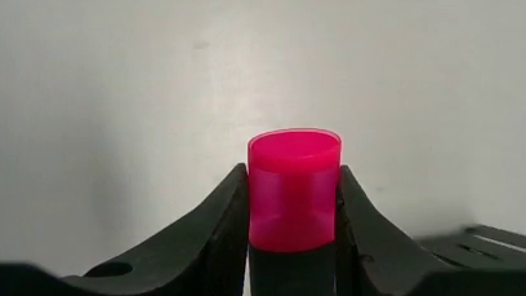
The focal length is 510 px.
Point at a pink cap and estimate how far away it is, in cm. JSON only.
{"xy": [293, 162], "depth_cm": 13.4}
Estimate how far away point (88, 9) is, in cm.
35.4
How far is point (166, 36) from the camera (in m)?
0.372
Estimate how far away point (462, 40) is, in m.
0.461
